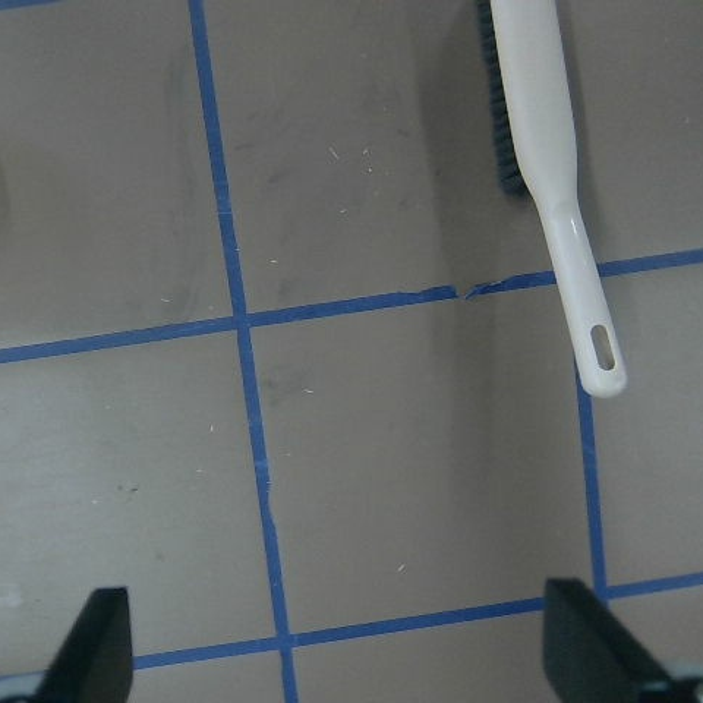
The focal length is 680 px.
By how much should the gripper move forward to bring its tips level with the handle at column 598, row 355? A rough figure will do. ~255 millimeters
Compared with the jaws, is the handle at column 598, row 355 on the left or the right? right
